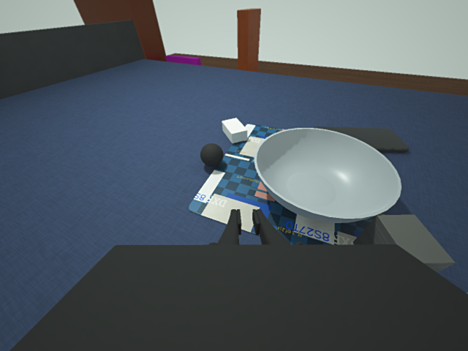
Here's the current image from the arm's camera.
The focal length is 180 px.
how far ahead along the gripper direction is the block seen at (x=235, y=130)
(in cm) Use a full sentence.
To be level with the block seen at (x=235, y=130), the gripper must still advance 26.0 cm.
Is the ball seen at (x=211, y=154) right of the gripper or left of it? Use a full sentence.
From the hand's current position, the ball seen at (x=211, y=154) is to the left.
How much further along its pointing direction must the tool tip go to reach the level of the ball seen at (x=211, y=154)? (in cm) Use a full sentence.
Only counting the approach direction, the ball seen at (x=211, y=154) is forward of the fingertip plane by 18.0 cm.
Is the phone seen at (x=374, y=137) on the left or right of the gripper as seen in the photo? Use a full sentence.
To line up with the phone seen at (x=374, y=137), the gripper must shift right.
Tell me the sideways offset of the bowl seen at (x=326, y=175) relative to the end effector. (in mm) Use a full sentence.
To be in line with the bowl seen at (x=326, y=175), the fingertips should slide 142 mm to the right.
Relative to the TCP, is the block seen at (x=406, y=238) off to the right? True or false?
true
